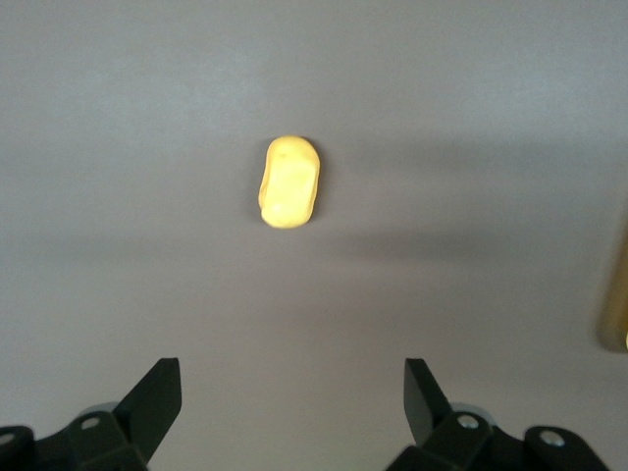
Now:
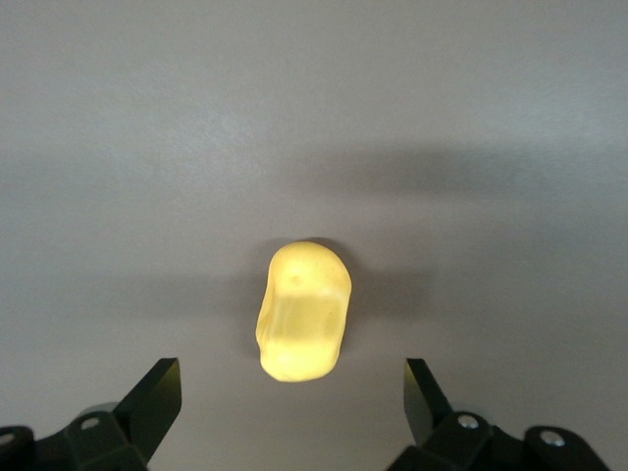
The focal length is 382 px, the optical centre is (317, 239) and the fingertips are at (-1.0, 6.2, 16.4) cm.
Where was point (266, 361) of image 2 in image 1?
[265, 212]
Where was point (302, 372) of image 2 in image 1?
[288, 216]
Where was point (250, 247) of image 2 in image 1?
[254, 144]
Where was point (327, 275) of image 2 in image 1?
[304, 153]
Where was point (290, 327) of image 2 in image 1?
[280, 185]
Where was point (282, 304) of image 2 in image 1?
[274, 171]
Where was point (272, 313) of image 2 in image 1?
[268, 179]
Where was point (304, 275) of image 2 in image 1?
[290, 153]
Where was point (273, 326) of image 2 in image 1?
[269, 186]
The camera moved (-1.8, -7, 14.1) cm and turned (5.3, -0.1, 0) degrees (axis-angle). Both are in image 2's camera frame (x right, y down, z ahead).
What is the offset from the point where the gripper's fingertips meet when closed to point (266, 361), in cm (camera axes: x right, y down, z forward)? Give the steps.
Match in image 1: (265, 212)
Lens distortion: small
With the camera's turn undone = (265, 212) rotated by (-5.3, 0.1, 0) degrees = (266, 247)
Disparity in y = 247 − 361 = -114 px
Pixels from centre = 247 − 239 = 8 px
Depth = (focal length × move down − pixels from centre × move ahead) ÷ disparity = (382 × (-7) − 8 × 14.1) ÷ (-114) = (-2674 − 112.8) ÷ (-114) = -2786.8 ÷ (-114) = 24.4 cm
Right of the camera = (x − centre x) × depth ÷ focal length = (266 − 317) × 24.4 ÷ 382 = -3.3 cm
Down from the camera = (y − centre y) × depth ÷ focal length = (361 − 239) × 24.4 ÷ 382 = 7.8 cm
From the fingertips = (right, down, depth) − fingertips = (-3.3, 7.8, 24.4) − (-1.0, 6.2, 16.4) = (-2.3, 1.6, 8.0) cm
Would the fingertips close on that exact spot? no
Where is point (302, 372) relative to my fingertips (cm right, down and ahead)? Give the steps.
Match in image 1: (288, 216)
Lens distortion: small
With the camera's turn undone = (288, 216) rotated by (-5.3, 0.1, 0) degrees = (289, 251)
Disparity in y = 251 − 372 = -121 px
Pixels from centre = 251 − 239 = 12 px
Depth = (focal length × move down − pixels from centre × move ahead) ÷ disparity = (382 × (-7) − 12 × 14.1) ÷ (-121) = (-2674 − 169.2) ÷ (-121) = -2843.2 ÷ (-121) = 23.5 cm
Right of the camera = (x − centre x) × depth ÷ focal length = (302 − 317) × 23.5 ÷ 382 = -0.9 cm
Down from the camera = (y − centre y) × depth ÷ focal length = (372 − 239) × 23.5 ÷ 382 = 8.2 cm
From the fingertips = (right, down, depth) − fingertips = (-0.9, 8.2, 23.5) − (-1.0, 6.2, 16.4) = (0.1, 2.0, 7.1) cm
Would the fingertips close on that exact spot? no
